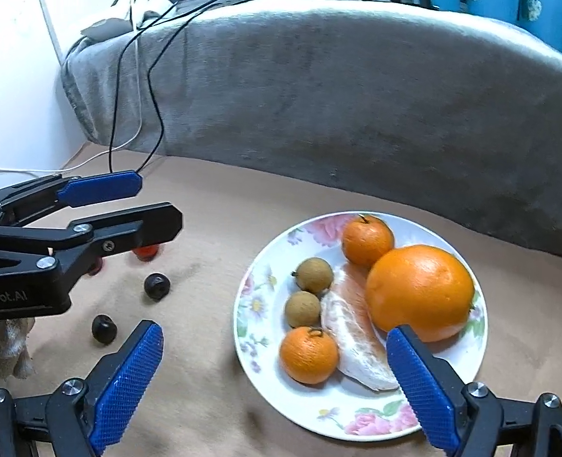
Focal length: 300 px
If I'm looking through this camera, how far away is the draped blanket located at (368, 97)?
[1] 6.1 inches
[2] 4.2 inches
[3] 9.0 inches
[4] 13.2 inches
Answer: 3
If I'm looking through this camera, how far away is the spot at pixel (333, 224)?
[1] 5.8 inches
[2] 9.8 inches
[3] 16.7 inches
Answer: 2
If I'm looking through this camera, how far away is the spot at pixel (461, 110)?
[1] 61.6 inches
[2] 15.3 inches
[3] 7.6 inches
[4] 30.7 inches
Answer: 3
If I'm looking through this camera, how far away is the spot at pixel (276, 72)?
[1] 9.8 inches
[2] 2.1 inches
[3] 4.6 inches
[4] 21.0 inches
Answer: 1
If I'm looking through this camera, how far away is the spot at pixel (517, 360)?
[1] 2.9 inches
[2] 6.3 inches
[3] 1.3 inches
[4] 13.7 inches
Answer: 2
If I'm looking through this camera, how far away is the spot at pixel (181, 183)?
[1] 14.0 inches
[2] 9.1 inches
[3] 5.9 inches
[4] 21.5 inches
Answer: 1
